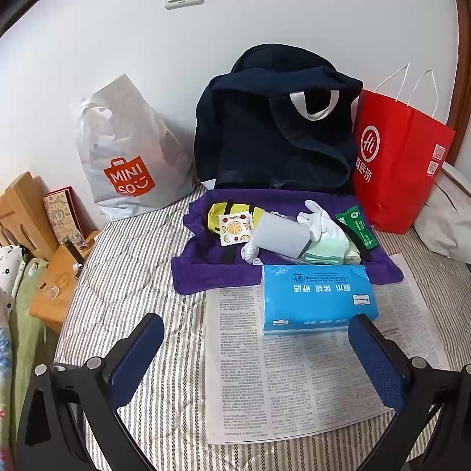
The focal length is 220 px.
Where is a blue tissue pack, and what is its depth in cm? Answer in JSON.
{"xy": [305, 298], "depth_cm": 26.9}
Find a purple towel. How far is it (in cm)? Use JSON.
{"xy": [198, 270], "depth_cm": 32.6}
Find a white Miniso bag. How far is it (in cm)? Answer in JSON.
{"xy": [137, 169], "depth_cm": 35.8}
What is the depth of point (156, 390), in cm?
23.2
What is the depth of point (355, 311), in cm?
25.8
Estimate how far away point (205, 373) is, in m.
0.253
